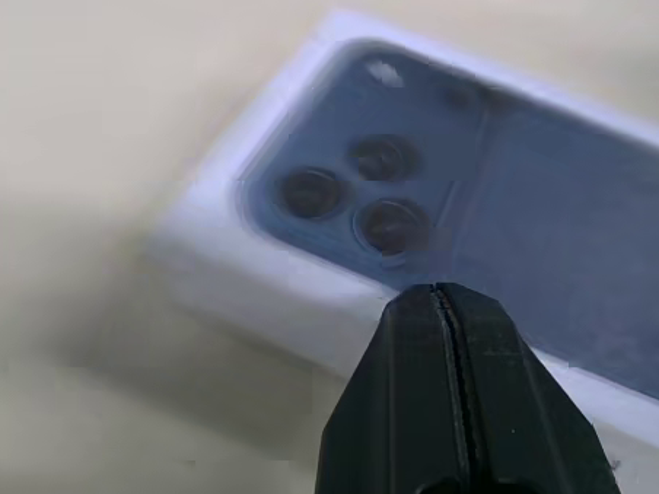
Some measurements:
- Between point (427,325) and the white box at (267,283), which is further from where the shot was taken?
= white box at (267,283)
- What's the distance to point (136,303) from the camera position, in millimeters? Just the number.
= 123
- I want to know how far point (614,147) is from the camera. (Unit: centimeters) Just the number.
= 13.2
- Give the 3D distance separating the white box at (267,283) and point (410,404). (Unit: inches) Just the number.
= 2.1
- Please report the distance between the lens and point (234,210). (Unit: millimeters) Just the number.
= 112
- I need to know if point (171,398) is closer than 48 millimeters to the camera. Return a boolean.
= False
